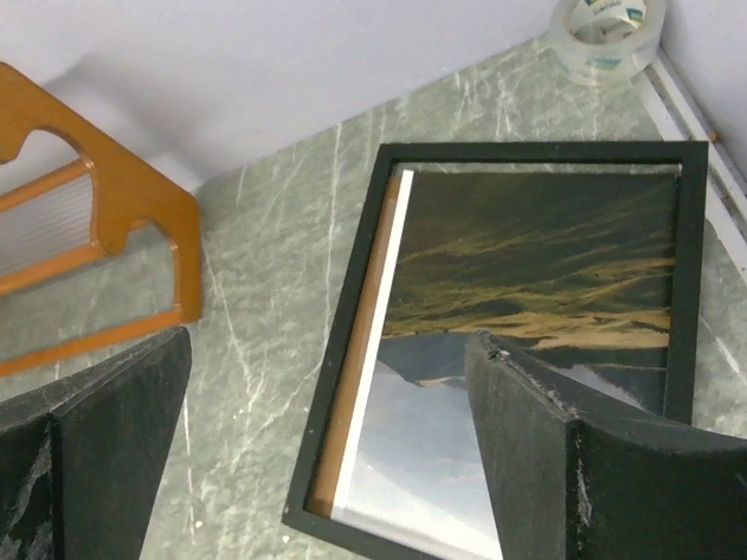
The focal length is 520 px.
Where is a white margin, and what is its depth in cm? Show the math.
Location: (346, 471)
Edges: (336, 519), (408, 171)
Size in pixels = sqrt((408 - 336)**2 + (519 - 171)**2) = 355 px
True size ~ 38.9 cm
Depth = focal length * true size / size in pixels = 520 * 38.9 / 355 = 57.0 cm
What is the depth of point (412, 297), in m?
0.558
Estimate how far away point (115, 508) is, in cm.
10.2
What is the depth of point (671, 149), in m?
0.495
